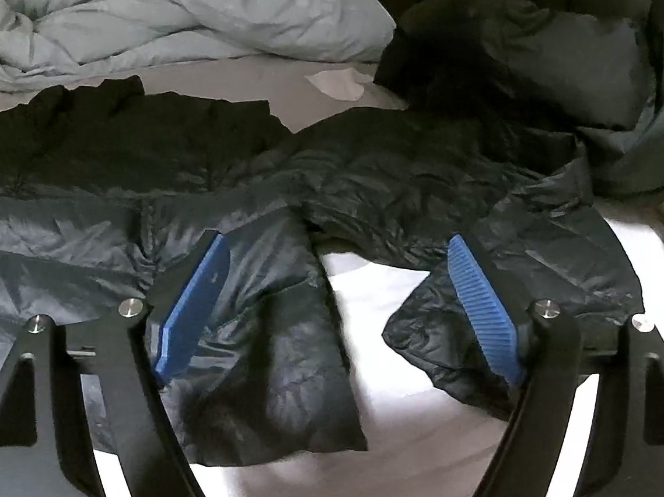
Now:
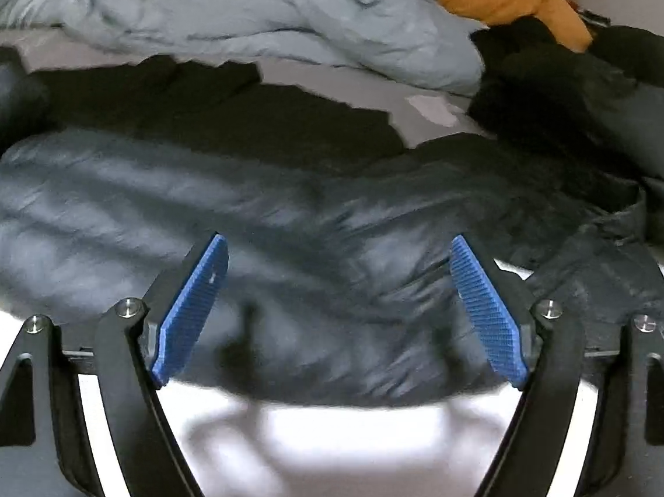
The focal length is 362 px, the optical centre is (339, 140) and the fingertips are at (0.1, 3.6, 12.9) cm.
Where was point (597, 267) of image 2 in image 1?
[523, 253]
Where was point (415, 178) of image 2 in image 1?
[276, 177]
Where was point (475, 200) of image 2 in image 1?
[349, 190]
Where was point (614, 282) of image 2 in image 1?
[548, 272]
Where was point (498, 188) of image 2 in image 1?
[392, 167]
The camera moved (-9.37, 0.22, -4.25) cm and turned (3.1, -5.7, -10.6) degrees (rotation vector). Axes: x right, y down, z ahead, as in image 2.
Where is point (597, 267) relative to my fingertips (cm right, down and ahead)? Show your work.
In image 1: (523, 253)
Lens distortion: too large to triangulate
Depth ≈ 23.0 cm
Right of the camera ≈ 21.6 cm
Down from the camera ≈ 10.6 cm
From the fingertips = (right, down, depth) - fingertips = (21.6, 10.6, 23.0) - (0.1, 3.6, 12.9) = (21.5, 7.0, 10.1) cm
Is that point where the fingertips would close? no
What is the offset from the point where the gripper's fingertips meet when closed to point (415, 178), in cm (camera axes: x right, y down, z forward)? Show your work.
In image 1: (276, 177)
Lens distortion: small
With the camera's turn undone = (276, 177) rotated by (-3.1, 5.7, 10.6) degrees = (305, 187)
Shift in x = 305 - 415 = -110 px
Pixels from centre = 305 - 339 = -34 px
Depth = (focal length × move right - pixels from centre × move ahead) / shift = (362 × (-9.37) - (-34) × (-4.25)) / (-110) = (-3391.94 - 144.5) / (-110) = -3536.44 / (-110) = 32.1 cm
Right of the camera ≈ 6.9 cm
Down from the camera ≈ 3.5 cm
From the fingertips = (right, down, depth) - fingertips = (6.9, 3.5, 32.1) - (0.1, 3.6, 12.9) = (6.8, -0.1, 19.2) cm
Is that point where the fingertips would close? no
